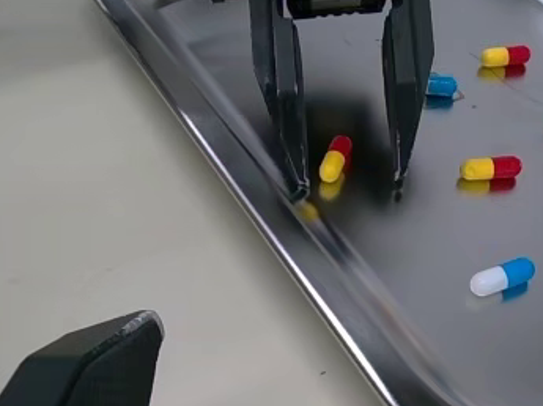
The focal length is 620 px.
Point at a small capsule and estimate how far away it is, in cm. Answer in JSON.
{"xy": [518, 271], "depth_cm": 18.1}
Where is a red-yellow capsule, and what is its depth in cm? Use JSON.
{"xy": [336, 161], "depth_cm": 21.2}
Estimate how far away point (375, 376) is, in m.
0.141
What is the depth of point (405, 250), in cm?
19.4
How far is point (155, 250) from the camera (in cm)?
19.7
